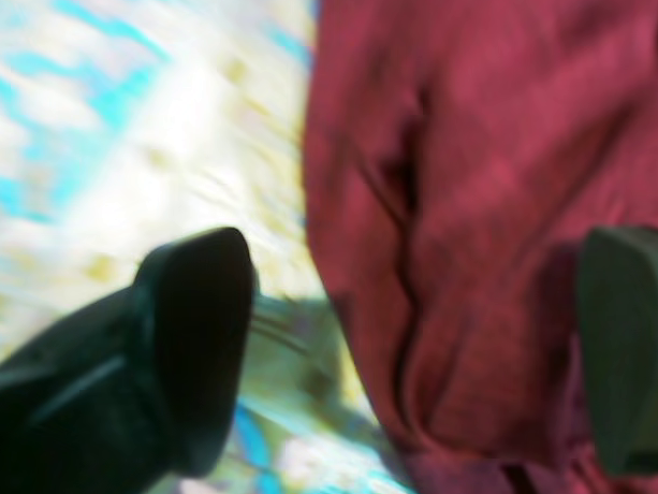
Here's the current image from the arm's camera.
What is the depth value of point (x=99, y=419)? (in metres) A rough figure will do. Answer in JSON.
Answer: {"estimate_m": 0.07}
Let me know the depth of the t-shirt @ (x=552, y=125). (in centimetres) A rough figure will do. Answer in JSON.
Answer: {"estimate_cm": 16}
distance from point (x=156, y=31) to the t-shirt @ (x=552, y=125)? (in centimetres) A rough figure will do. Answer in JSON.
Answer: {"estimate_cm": 11}
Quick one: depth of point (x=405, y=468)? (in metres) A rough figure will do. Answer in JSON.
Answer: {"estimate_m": 0.16}
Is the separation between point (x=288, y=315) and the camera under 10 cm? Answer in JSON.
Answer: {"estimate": false}
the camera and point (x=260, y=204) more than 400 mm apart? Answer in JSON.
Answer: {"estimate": false}
